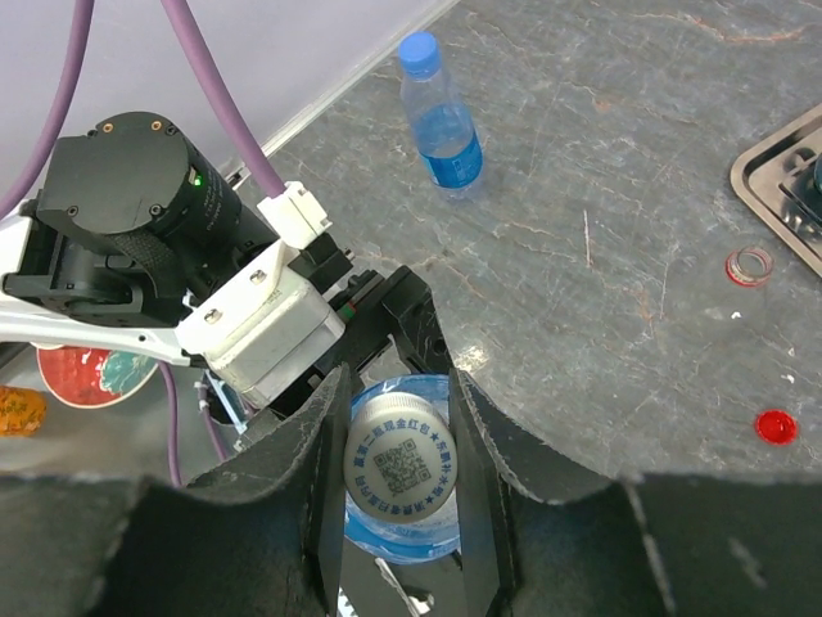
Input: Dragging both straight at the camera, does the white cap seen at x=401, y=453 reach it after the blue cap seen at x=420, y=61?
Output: no
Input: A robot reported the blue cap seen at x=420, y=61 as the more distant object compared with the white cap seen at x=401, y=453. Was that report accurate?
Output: yes
